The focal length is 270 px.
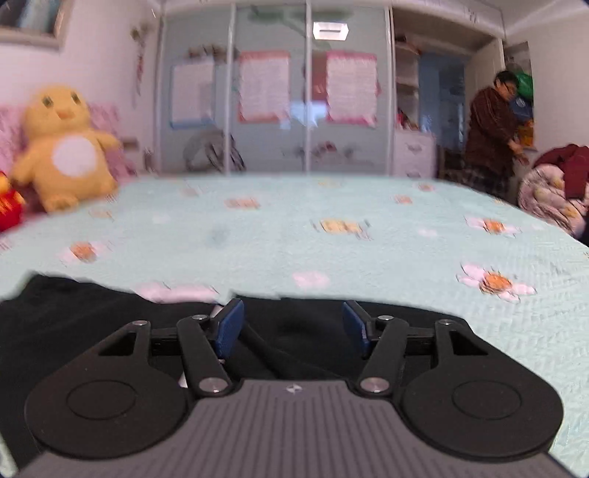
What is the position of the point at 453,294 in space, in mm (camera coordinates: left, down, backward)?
(-220, 76, -334)

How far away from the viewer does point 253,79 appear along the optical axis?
6.402 ft

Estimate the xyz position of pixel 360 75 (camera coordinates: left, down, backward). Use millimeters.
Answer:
(-514, -1336, -1881)

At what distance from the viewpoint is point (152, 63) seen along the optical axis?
69.68 inches

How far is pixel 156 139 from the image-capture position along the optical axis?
2.103m

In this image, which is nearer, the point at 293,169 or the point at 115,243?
the point at 115,243

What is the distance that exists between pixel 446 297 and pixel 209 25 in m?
2.589

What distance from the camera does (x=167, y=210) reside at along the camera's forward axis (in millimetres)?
744

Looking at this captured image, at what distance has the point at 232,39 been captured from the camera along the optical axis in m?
1.801

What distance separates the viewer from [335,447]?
0.125ft

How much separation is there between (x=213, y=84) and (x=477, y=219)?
2.161 meters

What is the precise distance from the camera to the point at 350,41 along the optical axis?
1774 mm

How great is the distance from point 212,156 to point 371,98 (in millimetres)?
1411

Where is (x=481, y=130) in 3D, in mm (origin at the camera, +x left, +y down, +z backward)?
(-1314, -783, -1499)

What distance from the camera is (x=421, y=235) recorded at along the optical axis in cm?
55.8

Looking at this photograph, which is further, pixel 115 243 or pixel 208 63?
pixel 208 63

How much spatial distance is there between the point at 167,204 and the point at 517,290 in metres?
0.924

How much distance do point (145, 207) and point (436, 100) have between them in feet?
9.926

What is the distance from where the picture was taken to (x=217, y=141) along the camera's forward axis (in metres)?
2.128

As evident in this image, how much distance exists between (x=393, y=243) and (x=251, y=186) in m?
0.697
